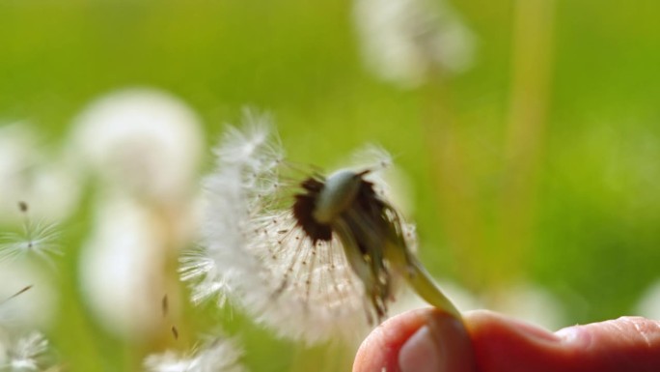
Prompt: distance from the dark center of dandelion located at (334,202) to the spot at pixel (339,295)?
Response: around 2.3 cm

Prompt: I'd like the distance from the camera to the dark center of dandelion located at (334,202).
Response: around 32.1 cm

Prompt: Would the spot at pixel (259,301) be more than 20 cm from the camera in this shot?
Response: yes

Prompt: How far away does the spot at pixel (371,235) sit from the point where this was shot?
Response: around 32.2 cm

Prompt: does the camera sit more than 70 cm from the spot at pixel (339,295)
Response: no

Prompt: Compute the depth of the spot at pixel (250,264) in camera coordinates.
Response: around 32.0 cm

